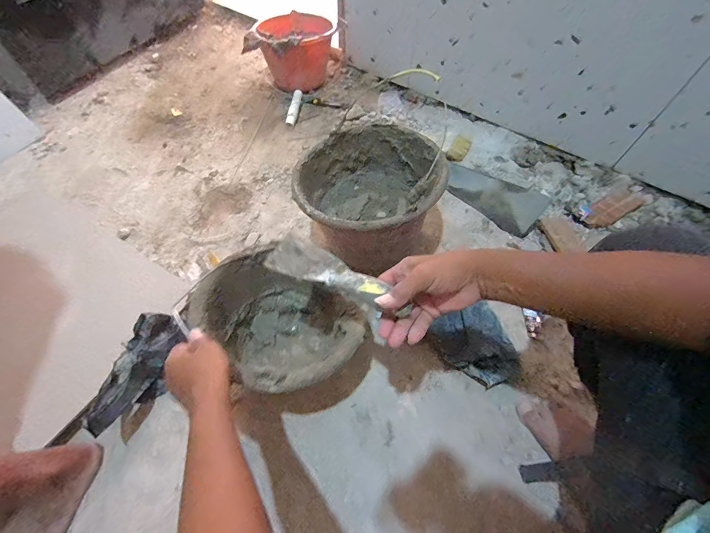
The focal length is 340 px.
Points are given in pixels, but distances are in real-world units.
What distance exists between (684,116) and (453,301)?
0.725m

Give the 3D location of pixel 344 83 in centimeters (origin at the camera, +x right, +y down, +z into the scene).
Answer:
(-3.6, -62.1, 112.2)

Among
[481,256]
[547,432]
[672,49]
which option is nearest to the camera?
[481,256]

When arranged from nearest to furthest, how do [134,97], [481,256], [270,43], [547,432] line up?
[481,256]
[547,432]
[270,43]
[134,97]

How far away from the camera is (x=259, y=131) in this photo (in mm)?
1001

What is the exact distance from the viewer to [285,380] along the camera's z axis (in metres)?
0.442

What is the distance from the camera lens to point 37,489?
480 millimetres

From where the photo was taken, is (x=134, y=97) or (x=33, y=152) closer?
(x=33, y=152)

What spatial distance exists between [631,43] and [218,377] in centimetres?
95.0

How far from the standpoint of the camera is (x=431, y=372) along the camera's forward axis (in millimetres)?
644

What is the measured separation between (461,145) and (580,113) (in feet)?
0.892

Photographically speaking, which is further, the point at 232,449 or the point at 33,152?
the point at 33,152

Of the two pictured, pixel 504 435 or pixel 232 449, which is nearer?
pixel 232 449

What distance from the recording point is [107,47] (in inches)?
45.37

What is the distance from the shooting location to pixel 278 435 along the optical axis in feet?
1.891

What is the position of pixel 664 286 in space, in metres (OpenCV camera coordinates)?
(0.273, 0.018, 0.305)

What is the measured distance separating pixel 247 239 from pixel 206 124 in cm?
49.4

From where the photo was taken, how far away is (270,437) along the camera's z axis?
1.883 feet

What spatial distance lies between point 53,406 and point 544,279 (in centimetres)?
77.1

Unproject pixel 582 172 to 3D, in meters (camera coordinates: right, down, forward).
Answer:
(0.594, -0.247, 0.891)

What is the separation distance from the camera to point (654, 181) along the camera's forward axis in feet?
2.691

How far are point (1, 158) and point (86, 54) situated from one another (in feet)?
1.508

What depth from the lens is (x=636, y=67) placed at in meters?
0.692
